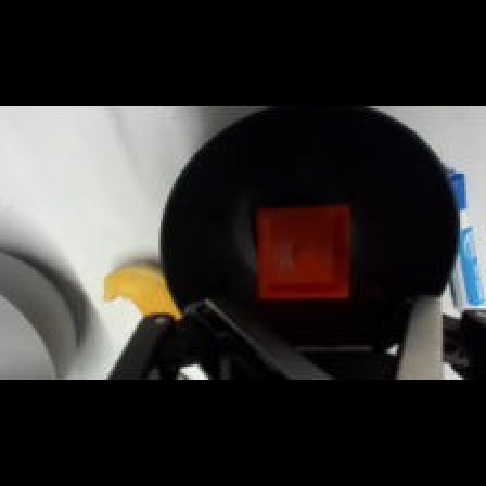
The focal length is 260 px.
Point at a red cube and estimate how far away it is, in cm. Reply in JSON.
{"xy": [304, 252], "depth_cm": 16.5}
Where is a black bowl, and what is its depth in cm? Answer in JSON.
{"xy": [207, 218], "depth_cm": 18.3}
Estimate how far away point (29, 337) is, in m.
0.253
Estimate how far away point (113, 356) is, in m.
0.258
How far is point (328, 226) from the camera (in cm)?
16.1
